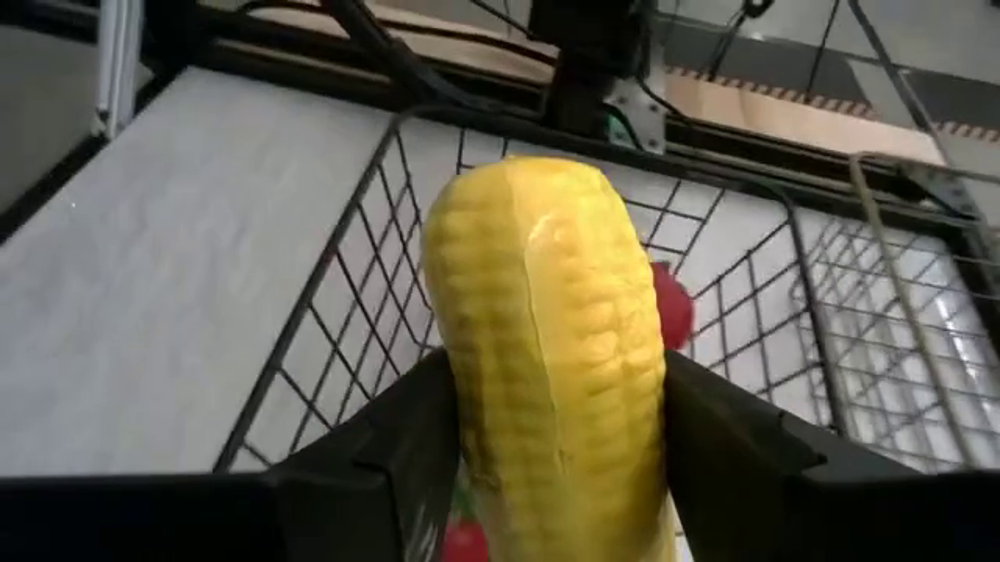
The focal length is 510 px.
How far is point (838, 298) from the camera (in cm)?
39.9
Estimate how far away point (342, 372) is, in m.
0.319
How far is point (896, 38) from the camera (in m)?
2.721
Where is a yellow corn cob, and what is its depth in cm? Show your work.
Location: (546, 314)
Edges: (455, 384), (663, 345)
Apparent span = √((663 − 455)² + (384 − 345)²) = 212 px
True span ≈ 3.9 cm
Depth = focal length × true span / apparent span = 510 × 3.9 / 212 = 9.4 cm
